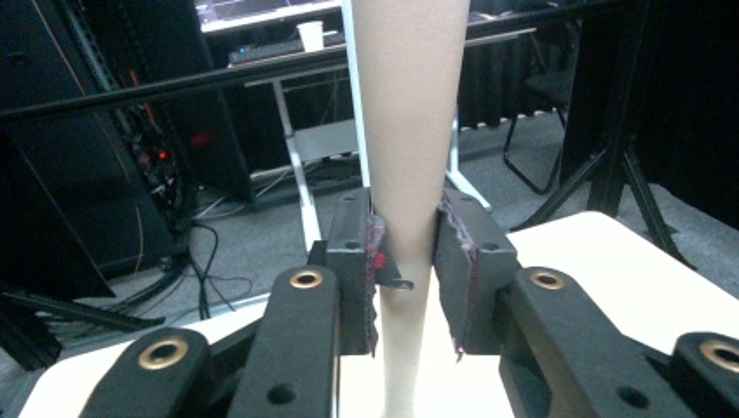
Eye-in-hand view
The tan strip @ (405,131) and the spot at (462,155) are 2.15 metres apart.
In this image, the depth of the spot at (701,291) is roughly 0.44 metres.
The distance from the camera to the spot at (281,370) is 0.05 metres.
